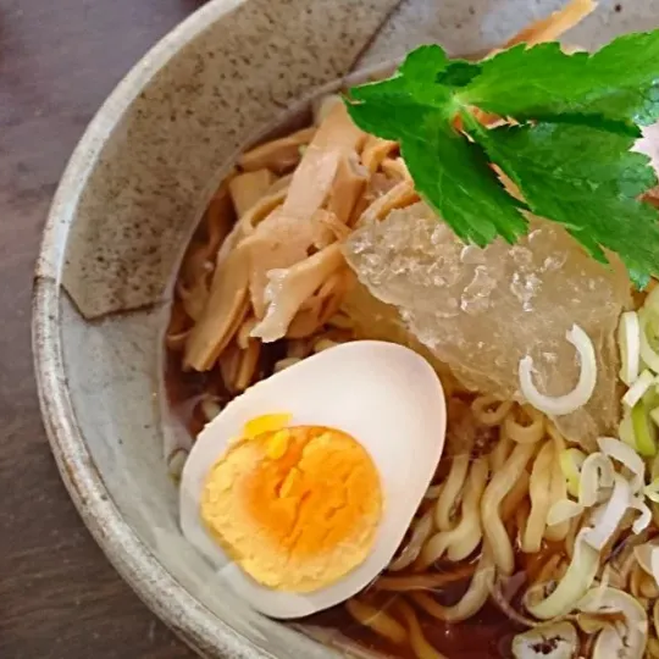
- Let me know the depth of the ice cube. No need to be exact. Spell it out.
- Two hundred seventy millimetres.
- How far should the jaws open to grab the egg yolk? No need to be exact. Spell it out.
- Thirty-one millimetres.
- Can you estimate how wide the halved boiled egg actually is? No need to be exact. Spell it out.
- Forty millimetres.
- Width across the egg white, please. No need to be exact. Spell it out.
- Thirty-eight millimetres.
- How far away from the viewer does the egg yolk sit? No need to be exact. Spell it out.
- Two hundred sixty-eight millimetres.
- What's your best estimate of how long the egg white is? No need to be exact. Spell it out.
- Fifty-four millimetres.
- Taking depth into account, what's the distance between the halved boiled egg near [314, 475] and the egg white near [355, 409]? No need to be exact. Spell it out.
- Fifteen millimetres.
